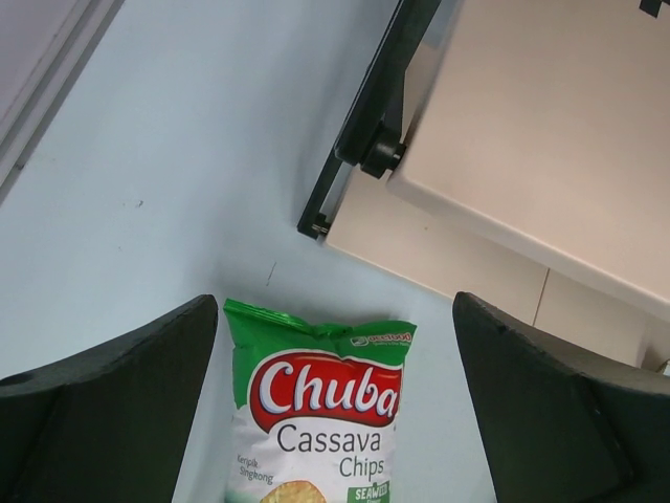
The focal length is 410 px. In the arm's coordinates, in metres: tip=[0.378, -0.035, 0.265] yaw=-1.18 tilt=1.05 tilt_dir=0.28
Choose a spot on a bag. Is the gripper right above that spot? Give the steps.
Bag: pixel (317, 388)
Where the gripper would land: (291, 313)
Gap right in the picture ≈ 0.018 m
Gap up in the picture ≈ -0.057 m
Picture right, in the arm's axes = (cos(yaw), sin(yaw)) = (cos(-1.18), sin(-1.18)) = (0.381, -0.925)
Picture up, in the arm's axes = (-sin(yaw), cos(yaw)) = (0.925, 0.381)
Move = gap right · picture right + gap up · picture up = 0.018 · (0.381, -0.925) + (-0.057) · (0.925, 0.381) = (-0.046, -0.038) m
New position = tip + move = (0.378, -0.035) + (-0.046, -0.038) = (0.332, -0.073) m
Length of the move = √((-0.046)² + (-0.038)²) = 0.060 m
Lined up (within 0.02 m)? 0.060 ≥ 0.02, so no
